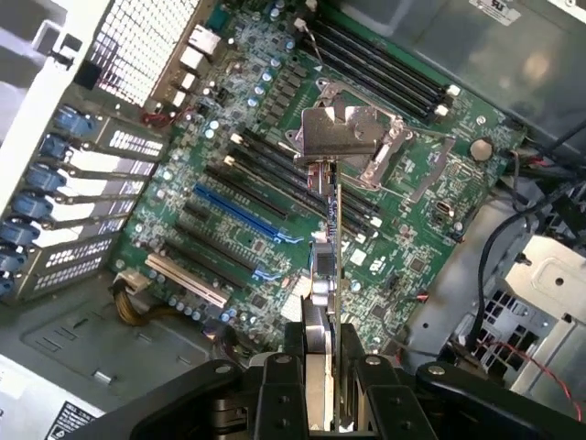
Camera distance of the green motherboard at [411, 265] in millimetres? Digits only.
345

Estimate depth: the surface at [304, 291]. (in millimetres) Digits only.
347

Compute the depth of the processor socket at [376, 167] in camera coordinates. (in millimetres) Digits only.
332

